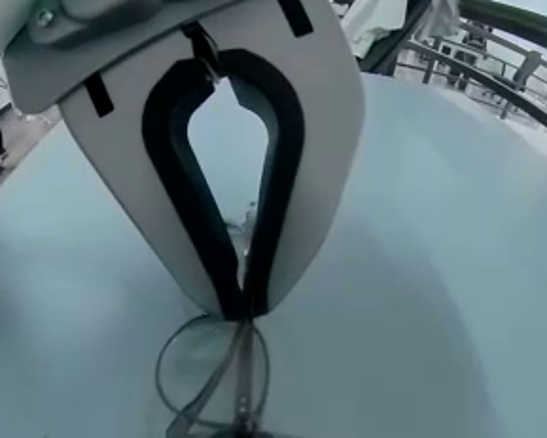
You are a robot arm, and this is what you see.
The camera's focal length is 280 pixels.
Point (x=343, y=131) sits 0.11 meters from the camera.
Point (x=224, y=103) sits 0.40 meters from the camera.
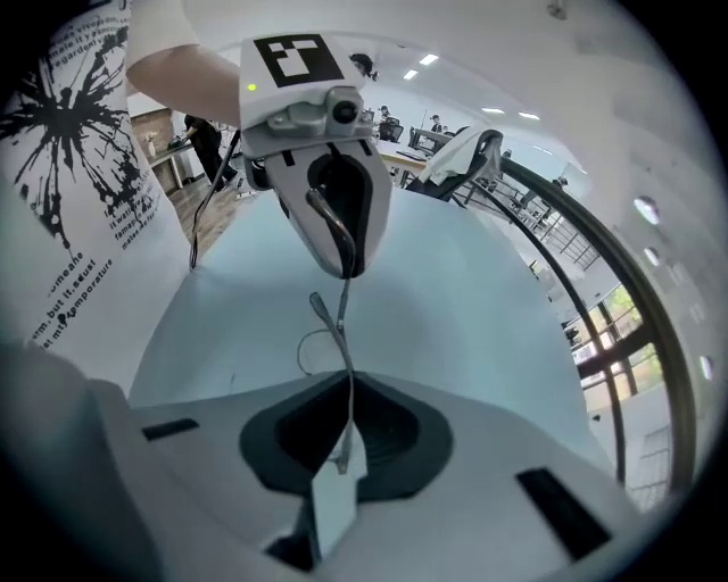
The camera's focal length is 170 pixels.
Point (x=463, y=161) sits 0.58 meters from the camera.
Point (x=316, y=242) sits 0.11 meters from the camera.
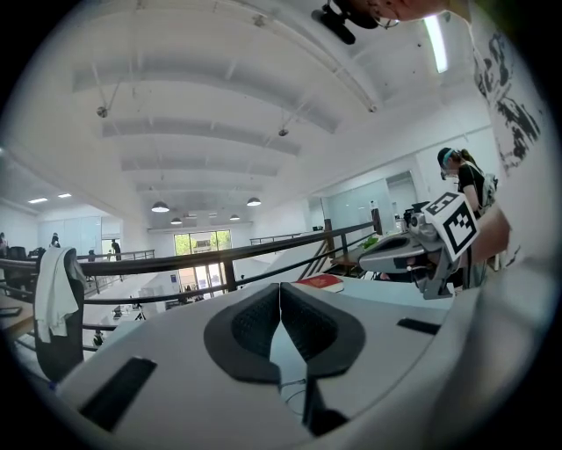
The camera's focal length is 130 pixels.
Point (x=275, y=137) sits 2.79 meters from the camera.
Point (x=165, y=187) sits 3.23 meters from the camera.
